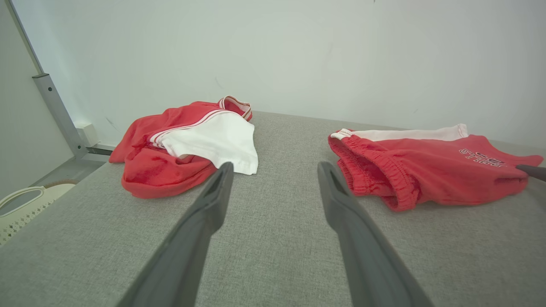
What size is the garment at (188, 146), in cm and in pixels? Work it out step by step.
Real size ≈ 16.4 cm
Endpoints: (125, 164), (253, 129)
Apparent size = √((253 - 125)² + (164 - 129)²) = 133 px
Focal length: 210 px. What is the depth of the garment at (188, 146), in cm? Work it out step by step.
Distance from the camera = focal length × real size / apparent size = 210 × 16.4 / 133 = 25.9 cm
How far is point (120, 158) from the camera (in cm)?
31.5
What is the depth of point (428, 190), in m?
0.21
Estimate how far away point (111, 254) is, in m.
0.20
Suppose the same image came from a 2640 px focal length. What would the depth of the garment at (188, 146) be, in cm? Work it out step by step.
Distance from the camera = focal length × real size / apparent size = 2640 × 16.4 / 133 = 325.5 cm
